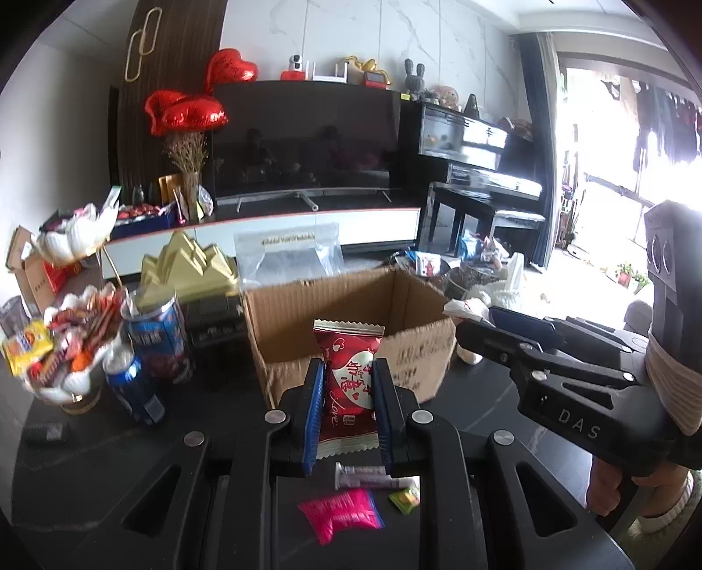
* **distance the spot at pixel (287, 187) to the spot at pixel (517, 359) (feet):** 5.4
* **nearest pick (the spot at pixel (469, 132), the spot at pixel (338, 306)):** spot at pixel (338, 306)
* **the spot at pixel (517, 359) depth (from camera) (feet):** 0.4
